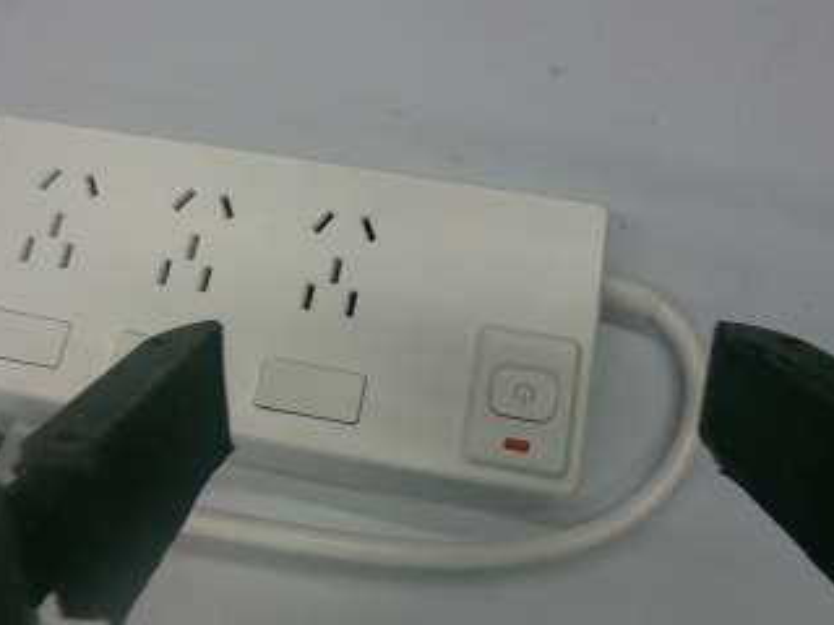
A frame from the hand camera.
A point one quarter of the way from the power strip toward the white power button @ (525, 389) lies on which side of the power strip, right or left?
right
If a laser pointer's dot moved from the power strip to the white power button @ (525, 389) on a screen displaying this picture, would it travel right or left?
right
A scan reads the image's pixels row by row starting from the bottom. Which does it reach first, the white power button @ (525, 389) or the power strip?
the white power button
